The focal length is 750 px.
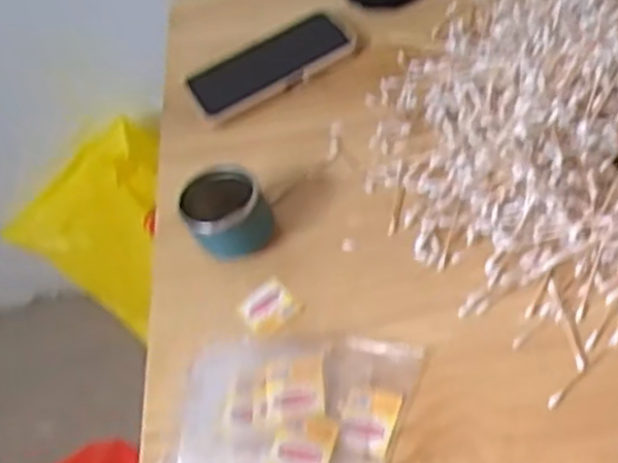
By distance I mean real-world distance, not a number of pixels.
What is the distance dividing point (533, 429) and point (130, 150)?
69.2cm

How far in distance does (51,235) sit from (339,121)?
23.90 inches

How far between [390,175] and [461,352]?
0.599 feet

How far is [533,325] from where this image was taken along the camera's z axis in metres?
0.519

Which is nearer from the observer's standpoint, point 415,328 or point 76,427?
point 415,328

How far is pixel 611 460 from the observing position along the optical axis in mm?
453

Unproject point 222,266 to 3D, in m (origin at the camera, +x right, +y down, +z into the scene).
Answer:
(-0.065, 0.029, 0.634)

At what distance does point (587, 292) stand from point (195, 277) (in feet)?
1.025

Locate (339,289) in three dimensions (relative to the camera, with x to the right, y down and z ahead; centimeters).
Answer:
(2.7, 4.6, 59.5)

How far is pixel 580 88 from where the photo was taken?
54.3 centimetres

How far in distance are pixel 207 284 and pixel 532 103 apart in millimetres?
294

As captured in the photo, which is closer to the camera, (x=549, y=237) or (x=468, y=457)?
(x=468, y=457)

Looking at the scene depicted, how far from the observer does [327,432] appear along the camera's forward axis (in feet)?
1.684

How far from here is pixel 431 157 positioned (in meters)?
0.644

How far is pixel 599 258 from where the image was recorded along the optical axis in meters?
0.527

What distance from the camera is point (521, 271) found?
0.545 metres

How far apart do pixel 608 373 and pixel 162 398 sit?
1.059 ft

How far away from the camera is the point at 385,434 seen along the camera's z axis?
0.506 meters

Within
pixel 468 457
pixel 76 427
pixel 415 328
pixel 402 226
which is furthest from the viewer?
pixel 76 427

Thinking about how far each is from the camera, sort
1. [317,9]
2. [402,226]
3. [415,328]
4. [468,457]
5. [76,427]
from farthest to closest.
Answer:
[76,427], [317,9], [402,226], [415,328], [468,457]

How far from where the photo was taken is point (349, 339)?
558 millimetres

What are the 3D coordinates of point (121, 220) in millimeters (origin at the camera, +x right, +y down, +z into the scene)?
(-242, -13, 1098)
